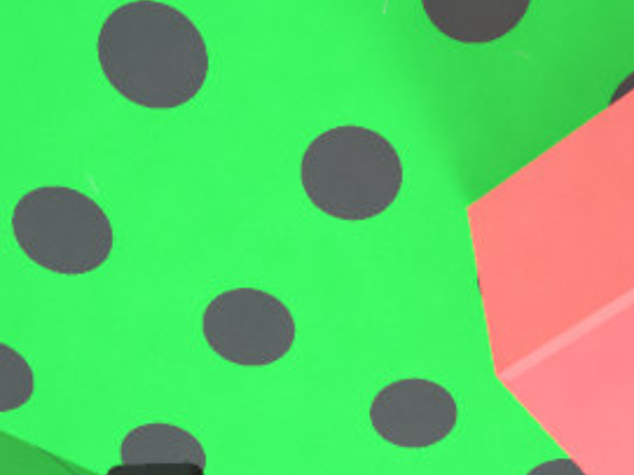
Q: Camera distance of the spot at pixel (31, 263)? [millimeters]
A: 197 millimeters
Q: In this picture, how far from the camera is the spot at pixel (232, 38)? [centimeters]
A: 16.7 centimeters
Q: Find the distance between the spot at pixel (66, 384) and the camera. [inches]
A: 8.4 inches
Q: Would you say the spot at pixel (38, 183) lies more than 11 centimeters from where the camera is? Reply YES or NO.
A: YES
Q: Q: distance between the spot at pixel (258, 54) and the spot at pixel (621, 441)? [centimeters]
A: 10.6 centimeters
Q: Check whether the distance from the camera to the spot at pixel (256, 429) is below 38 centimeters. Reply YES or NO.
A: YES
